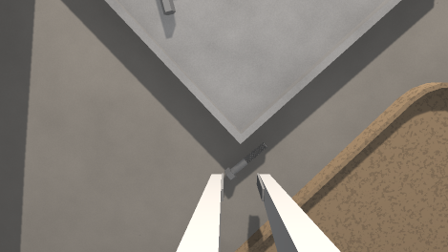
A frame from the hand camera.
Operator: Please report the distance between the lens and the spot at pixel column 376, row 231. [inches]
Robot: Around 6.6 in
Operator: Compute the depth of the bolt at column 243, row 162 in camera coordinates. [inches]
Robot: Around 6.1 in
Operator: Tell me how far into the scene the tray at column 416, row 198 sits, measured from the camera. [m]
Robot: Around 0.163 m
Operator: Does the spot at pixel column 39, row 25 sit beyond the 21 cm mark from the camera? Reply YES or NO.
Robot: NO
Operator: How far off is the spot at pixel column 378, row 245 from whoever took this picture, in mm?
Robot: Around 170 mm
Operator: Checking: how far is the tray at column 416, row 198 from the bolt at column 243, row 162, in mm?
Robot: Around 127 mm
